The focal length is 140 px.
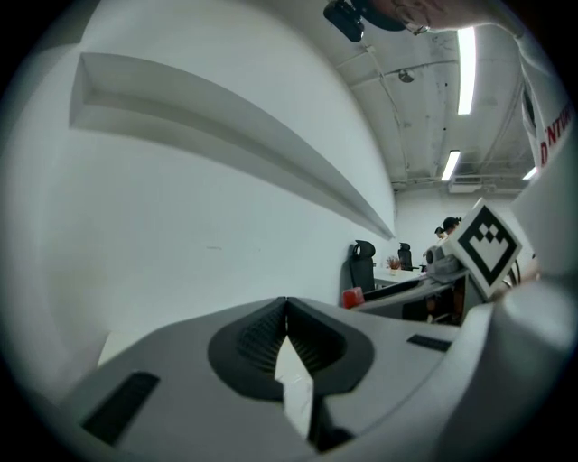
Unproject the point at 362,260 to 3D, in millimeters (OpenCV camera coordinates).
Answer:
(657, 261, 1110)

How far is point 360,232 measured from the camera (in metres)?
1.381

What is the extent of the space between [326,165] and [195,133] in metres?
0.569

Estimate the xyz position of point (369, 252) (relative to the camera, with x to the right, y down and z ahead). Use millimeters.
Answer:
(753, 197, 1148)

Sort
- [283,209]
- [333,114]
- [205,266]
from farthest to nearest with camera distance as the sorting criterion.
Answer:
[333,114]
[283,209]
[205,266]

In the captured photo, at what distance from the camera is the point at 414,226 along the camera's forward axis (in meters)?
3.241

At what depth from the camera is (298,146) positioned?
50.7 cm

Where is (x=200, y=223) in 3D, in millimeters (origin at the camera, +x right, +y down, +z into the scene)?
(-264, -23, 369)

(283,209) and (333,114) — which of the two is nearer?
(283,209)

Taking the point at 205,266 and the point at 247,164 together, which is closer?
the point at 205,266

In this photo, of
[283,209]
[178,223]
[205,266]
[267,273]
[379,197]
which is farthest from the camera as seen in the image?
[379,197]

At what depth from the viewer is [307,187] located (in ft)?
2.379

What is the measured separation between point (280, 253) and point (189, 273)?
359 mm

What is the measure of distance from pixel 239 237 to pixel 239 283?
0.546ft

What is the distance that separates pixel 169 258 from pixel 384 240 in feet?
11.098

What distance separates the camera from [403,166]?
248.1 cm

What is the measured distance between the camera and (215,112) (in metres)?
0.327

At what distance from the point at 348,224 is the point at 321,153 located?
73.3cm

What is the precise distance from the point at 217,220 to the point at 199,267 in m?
0.157

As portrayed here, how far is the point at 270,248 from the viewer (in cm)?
55.3

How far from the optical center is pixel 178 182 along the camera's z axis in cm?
31.8

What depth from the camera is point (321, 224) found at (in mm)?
823
